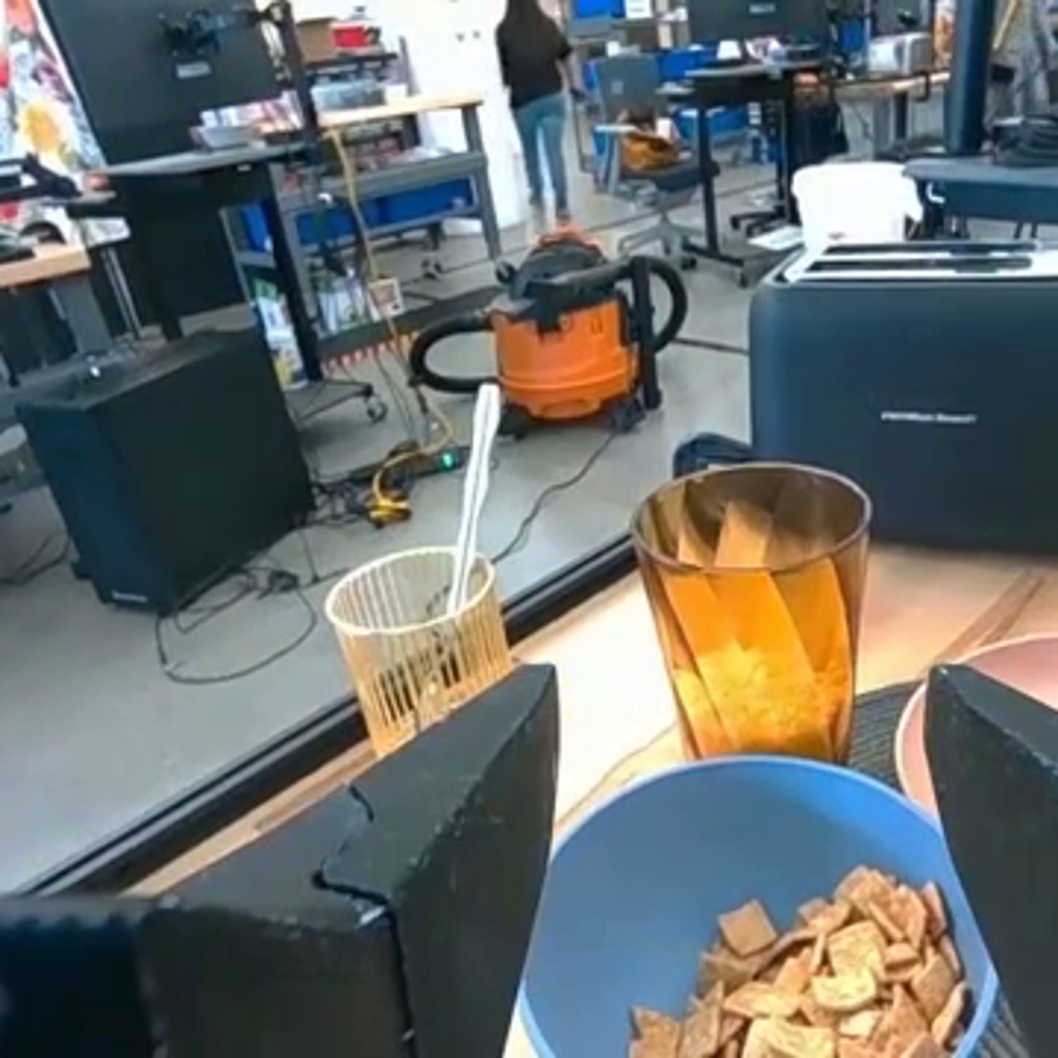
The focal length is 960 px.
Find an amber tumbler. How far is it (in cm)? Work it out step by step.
Position in the image: (750, 533)
Endpoints: (741, 749), (753, 465)
Span in the image = sqrt((753 - 741)^2 + (749 - 465)^2) = 284 px
True span ≈ 11.6 cm
Distance from the camera = focal length * true span / span in the image = 960 * 11.6 / 284 = 39.2 cm
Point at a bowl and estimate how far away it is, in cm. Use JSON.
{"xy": [745, 827], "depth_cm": 36.8}
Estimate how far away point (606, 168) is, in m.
5.238
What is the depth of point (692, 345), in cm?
395.5
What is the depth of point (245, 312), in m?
3.570
